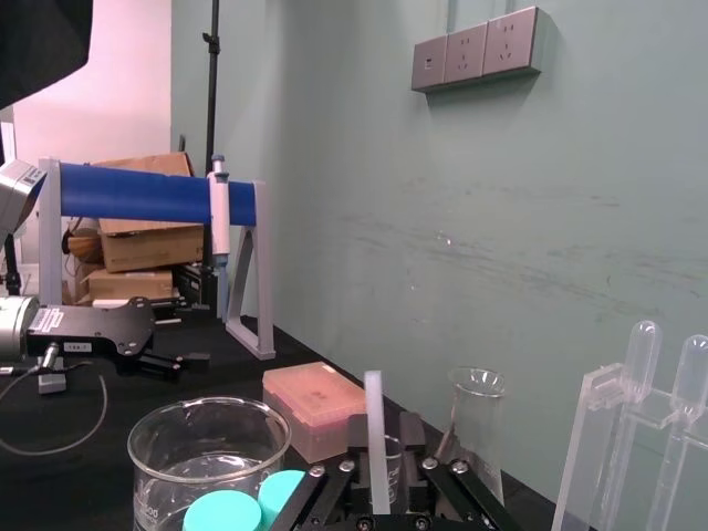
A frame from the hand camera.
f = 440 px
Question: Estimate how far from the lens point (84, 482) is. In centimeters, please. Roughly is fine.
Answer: 38

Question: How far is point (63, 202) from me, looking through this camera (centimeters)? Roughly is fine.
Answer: 53

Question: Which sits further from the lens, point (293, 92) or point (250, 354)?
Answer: point (293, 92)

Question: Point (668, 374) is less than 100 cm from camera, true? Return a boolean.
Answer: True

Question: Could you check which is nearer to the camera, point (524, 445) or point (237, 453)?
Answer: point (237, 453)

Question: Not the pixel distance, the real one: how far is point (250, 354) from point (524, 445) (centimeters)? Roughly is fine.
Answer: 48

